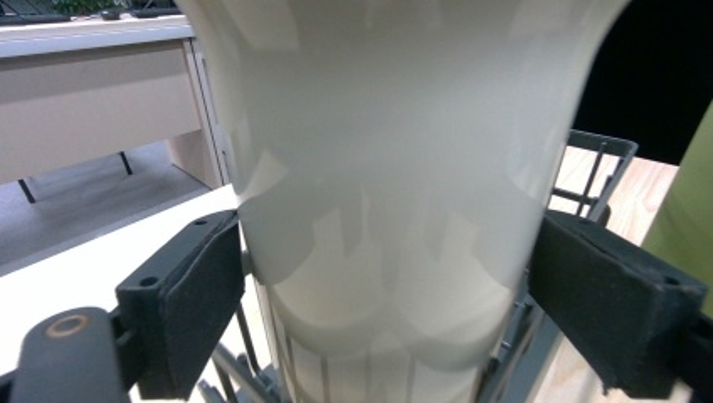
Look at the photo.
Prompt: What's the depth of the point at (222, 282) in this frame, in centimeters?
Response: About 8.2 centimeters.

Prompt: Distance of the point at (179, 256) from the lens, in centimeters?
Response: About 7.2 centimeters.

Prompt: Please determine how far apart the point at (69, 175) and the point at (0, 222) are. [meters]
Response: About 0.434 meters.

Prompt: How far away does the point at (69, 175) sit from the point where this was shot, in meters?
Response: About 1.946 meters.

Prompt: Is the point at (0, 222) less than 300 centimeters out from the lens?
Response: Yes.

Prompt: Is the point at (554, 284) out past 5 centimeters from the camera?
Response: Yes.

